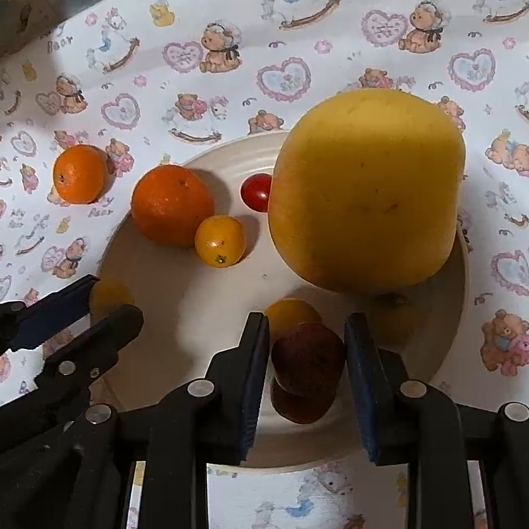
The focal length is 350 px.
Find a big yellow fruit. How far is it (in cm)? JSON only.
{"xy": [367, 175], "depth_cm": 10.8}
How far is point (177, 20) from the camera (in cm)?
17.7
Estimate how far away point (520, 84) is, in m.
0.197
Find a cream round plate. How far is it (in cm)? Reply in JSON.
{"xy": [195, 307], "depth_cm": 17.8}
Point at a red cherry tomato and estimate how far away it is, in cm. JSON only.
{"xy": [255, 190], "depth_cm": 20.2}
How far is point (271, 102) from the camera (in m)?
0.231
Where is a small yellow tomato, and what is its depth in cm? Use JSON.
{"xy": [220, 241], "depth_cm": 17.4}
